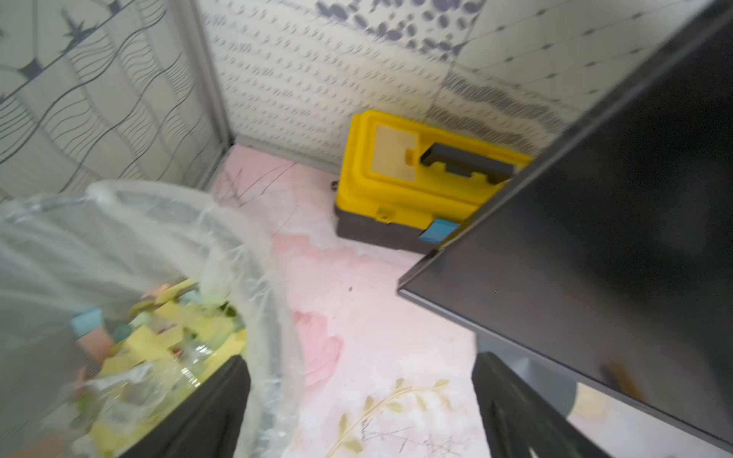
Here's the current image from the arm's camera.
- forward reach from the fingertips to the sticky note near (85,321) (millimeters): 125
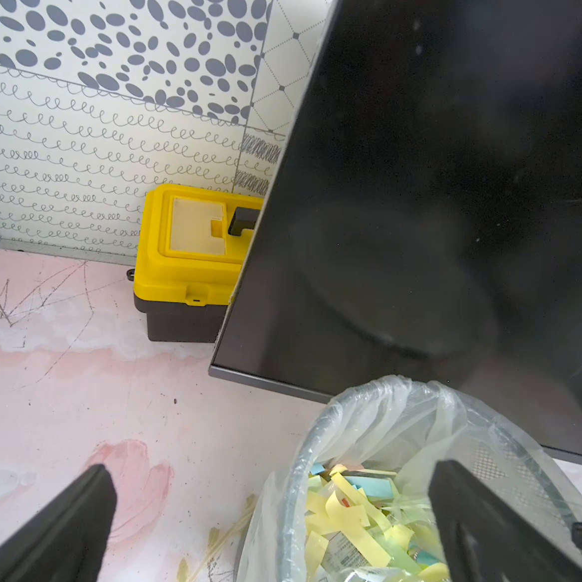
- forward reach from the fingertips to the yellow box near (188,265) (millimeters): 312
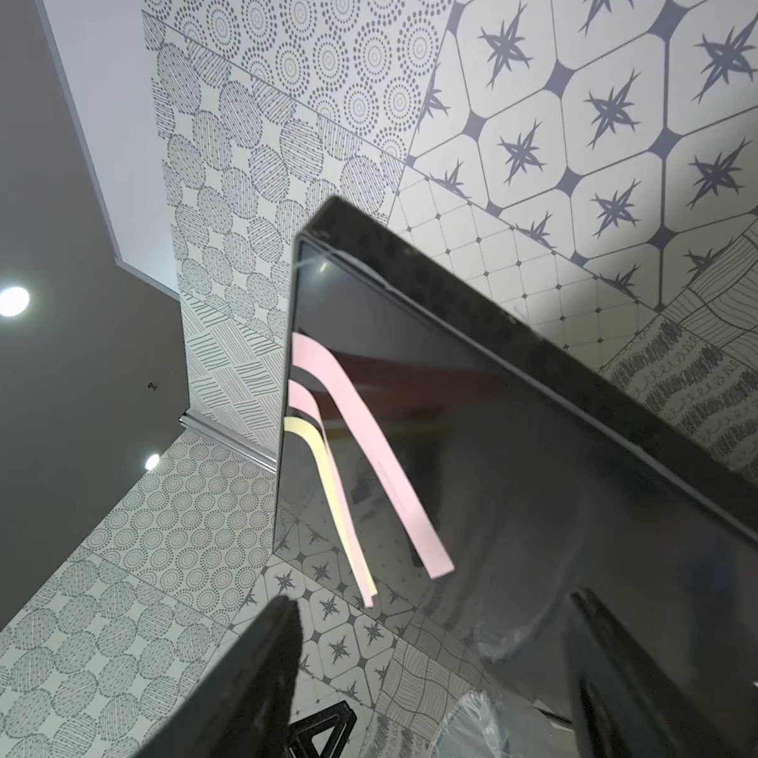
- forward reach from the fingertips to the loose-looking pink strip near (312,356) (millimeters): 53
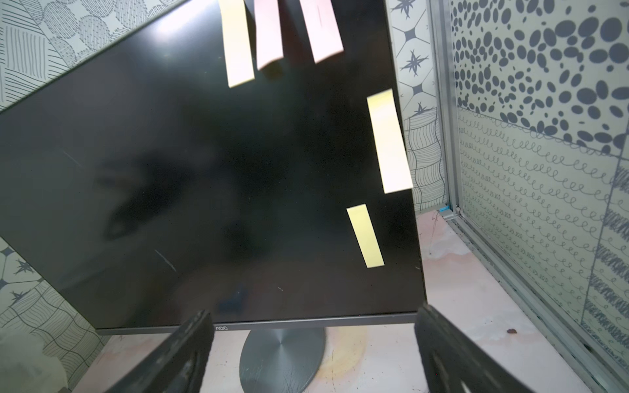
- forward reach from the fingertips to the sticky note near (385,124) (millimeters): 113
